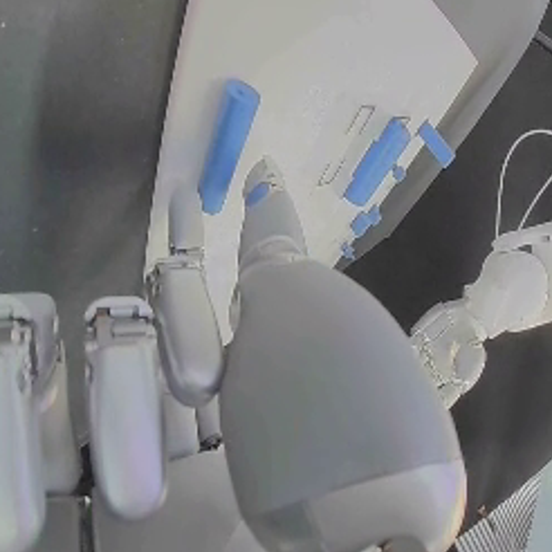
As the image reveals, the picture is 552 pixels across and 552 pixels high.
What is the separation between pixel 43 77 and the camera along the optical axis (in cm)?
6.1

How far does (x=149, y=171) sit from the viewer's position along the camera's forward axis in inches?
4.58

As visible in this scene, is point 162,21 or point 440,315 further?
point 440,315

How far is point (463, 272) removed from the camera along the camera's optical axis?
72.5 cm

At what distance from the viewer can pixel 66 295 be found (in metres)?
0.128

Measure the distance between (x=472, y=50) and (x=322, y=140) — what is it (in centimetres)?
22.6

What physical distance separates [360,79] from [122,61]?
5.33 inches

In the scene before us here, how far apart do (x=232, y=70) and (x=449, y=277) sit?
32.02 inches

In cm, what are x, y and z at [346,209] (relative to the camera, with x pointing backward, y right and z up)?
(-32.6, 7.8, 5.8)

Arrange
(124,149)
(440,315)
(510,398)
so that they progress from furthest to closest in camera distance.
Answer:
(510,398)
(440,315)
(124,149)

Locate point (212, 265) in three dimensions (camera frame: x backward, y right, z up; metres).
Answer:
(-0.212, -0.045, 0.006)

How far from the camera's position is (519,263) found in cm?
33.4

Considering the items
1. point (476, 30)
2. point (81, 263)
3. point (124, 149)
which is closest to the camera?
point (124, 149)

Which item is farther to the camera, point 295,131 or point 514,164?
point 514,164

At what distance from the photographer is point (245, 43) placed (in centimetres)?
9.7

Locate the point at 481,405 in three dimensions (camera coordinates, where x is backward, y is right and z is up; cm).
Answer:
(-89.6, 72.0, -35.8)

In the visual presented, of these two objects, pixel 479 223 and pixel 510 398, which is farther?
pixel 510 398

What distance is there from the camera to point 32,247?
9.6 centimetres

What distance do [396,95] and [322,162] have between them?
0.083 meters

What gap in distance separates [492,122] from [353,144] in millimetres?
657

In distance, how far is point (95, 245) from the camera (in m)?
0.122

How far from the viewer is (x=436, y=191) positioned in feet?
2.373

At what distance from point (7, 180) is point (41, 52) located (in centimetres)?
3.7
